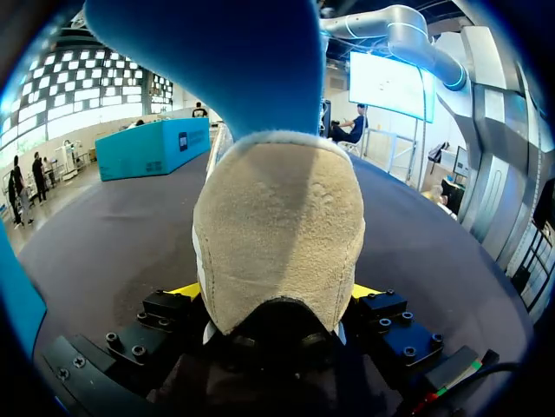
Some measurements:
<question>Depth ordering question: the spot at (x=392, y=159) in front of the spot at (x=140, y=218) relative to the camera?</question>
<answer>Nope</answer>
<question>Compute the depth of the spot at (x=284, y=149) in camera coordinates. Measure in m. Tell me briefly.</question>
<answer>It's about 0.05 meters away.</answer>
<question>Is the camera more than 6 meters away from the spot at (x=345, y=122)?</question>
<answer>Nope</answer>
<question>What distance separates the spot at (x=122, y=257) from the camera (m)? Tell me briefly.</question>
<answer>0.15 meters or so.</answer>
